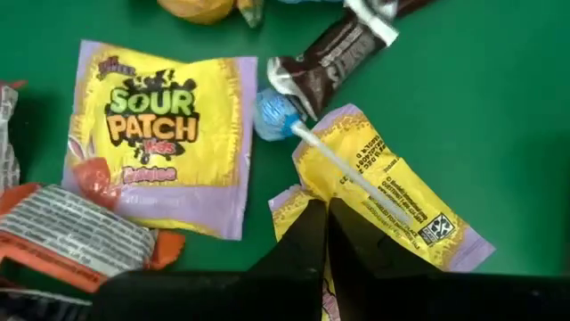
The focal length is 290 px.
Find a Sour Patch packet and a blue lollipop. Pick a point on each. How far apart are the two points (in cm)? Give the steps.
Sour Patch packet: pixel (162, 144), depth: about 12.3 cm
Blue lollipop: pixel (273, 113), depth: about 12.0 cm
Difference in the image plane: about 4.9 cm
Depth difference = 12.3 - 12.0 = 0.3 cm
Distance = sqrt(difference in the image plane^2 + depth difference^2) = sqrt(4.9^2 + 0.3^2) = 4.9 cm
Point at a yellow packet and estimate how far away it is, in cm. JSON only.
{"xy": [378, 182], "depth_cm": 11.4}
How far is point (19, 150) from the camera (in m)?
0.123
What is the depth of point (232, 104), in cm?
12.7
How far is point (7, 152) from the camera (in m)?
0.112
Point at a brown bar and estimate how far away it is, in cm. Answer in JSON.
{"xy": [329, 61], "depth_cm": 12.6}
